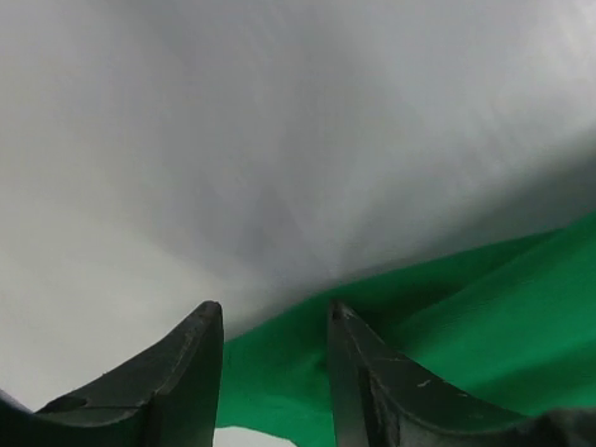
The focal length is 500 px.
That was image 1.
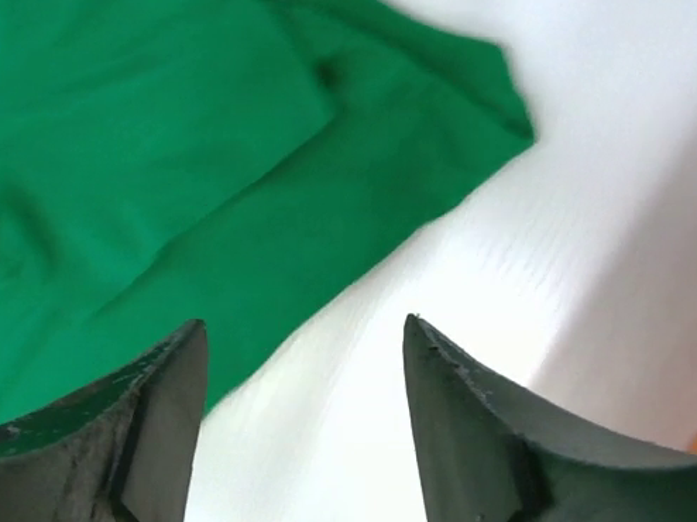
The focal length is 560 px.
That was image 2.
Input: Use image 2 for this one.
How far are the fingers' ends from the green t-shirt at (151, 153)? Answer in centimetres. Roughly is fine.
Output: 16 centimetres
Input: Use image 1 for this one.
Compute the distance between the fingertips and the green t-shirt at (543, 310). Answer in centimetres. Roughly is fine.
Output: 7 centimetres
